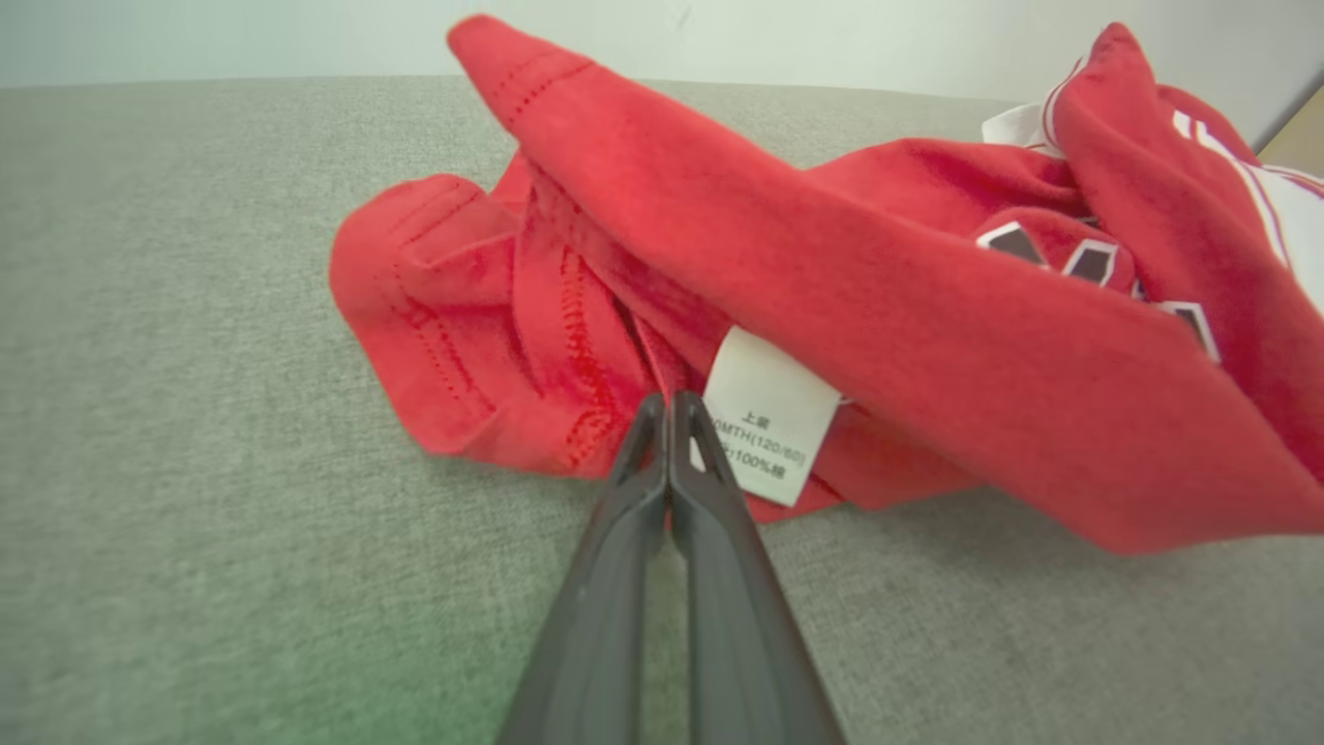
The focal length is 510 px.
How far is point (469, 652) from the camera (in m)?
0.085
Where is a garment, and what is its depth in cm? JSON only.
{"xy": [954, 270], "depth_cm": 8.5}
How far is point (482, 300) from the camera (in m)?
0.107
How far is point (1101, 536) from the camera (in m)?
0.091
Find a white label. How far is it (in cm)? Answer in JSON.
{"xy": [770, 401], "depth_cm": 9.8}
